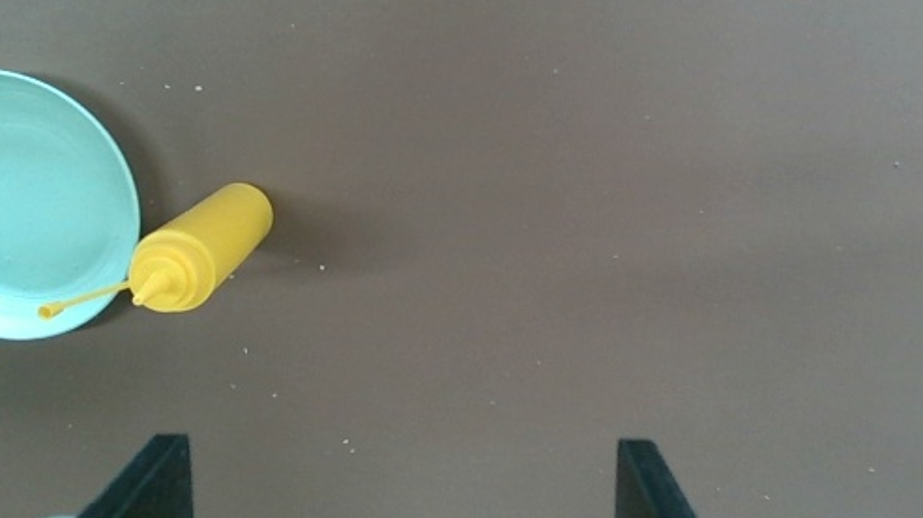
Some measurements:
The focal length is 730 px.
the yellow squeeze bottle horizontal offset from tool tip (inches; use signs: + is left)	+5.4
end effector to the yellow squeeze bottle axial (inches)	9.0
